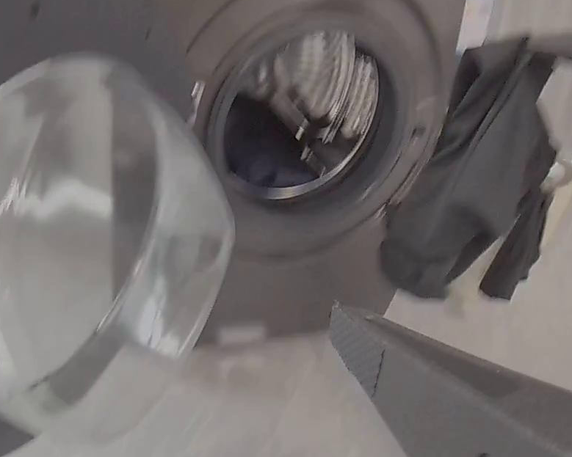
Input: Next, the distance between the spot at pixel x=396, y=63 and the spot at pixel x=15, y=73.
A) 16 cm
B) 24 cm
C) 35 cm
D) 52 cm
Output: D)
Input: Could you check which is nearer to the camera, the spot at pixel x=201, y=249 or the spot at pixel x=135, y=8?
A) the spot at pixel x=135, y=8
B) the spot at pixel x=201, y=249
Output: A)
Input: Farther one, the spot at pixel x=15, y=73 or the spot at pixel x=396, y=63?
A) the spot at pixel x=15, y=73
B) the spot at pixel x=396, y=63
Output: B)
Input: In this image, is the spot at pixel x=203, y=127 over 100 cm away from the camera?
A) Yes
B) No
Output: B)
